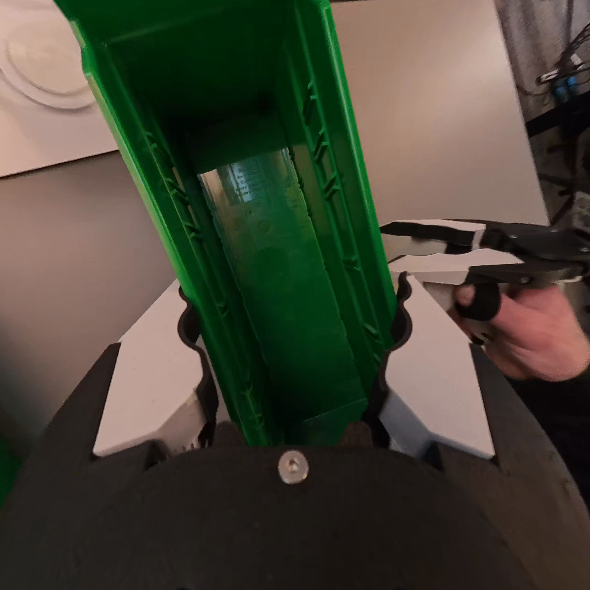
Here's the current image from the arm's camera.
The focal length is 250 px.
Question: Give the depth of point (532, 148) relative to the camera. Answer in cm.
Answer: 176.1 cm

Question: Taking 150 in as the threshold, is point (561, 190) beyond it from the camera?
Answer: no

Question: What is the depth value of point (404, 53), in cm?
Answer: 36.6 cm

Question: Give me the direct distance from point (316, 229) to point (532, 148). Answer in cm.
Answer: 249.9 cm

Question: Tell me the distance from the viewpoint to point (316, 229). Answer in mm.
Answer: 196 mm

